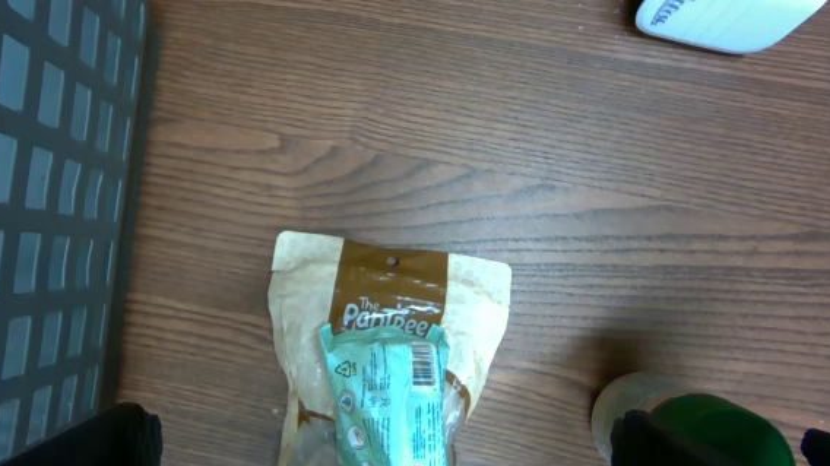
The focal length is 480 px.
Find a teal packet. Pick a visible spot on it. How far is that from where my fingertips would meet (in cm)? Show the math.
Where the fingertips would meet: pixel (376, 432), depth ≈ 9.5 cm
Teal packet: pixel (385, 363), depth ≈ 26.6 cm
Ahead = object depth - fingertip depth = 26.6 - 9.5 = 17.1 cm
Right of the fingertips ≈ 0.3 cm
Down from the fingertips ≈ 2.2 cm
Total distance = √(ahead² + right² + down²) = √(17.1² + 0.3² + 2.2²) = 17.2 cm
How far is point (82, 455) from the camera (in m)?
0.07
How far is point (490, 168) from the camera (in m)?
0.32
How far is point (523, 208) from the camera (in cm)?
31.4
